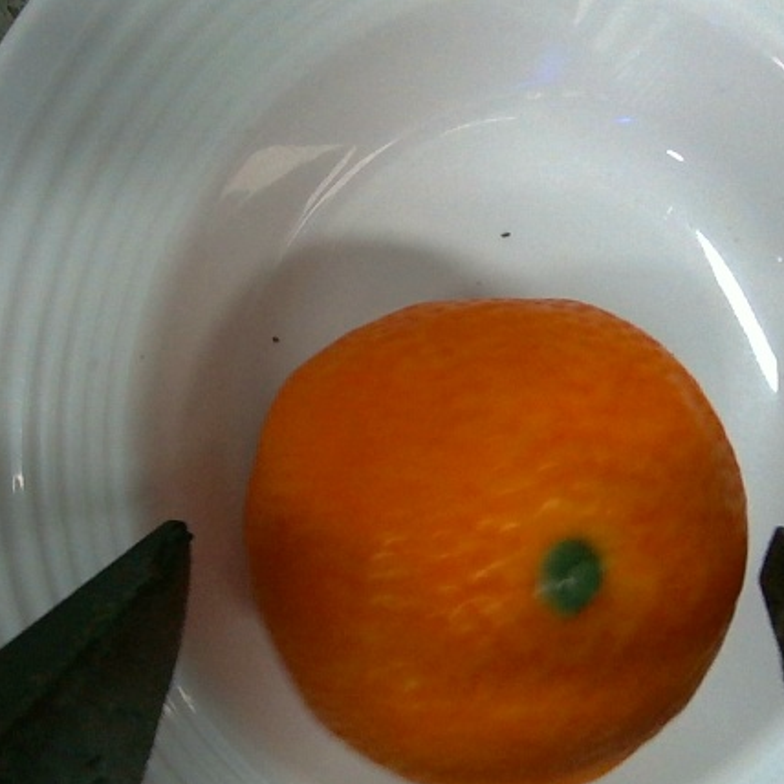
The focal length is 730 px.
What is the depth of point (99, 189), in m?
0.098
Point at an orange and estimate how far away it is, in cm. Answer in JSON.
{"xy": [495, 513], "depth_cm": 8.2}
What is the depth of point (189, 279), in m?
0.109
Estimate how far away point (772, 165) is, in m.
0.150
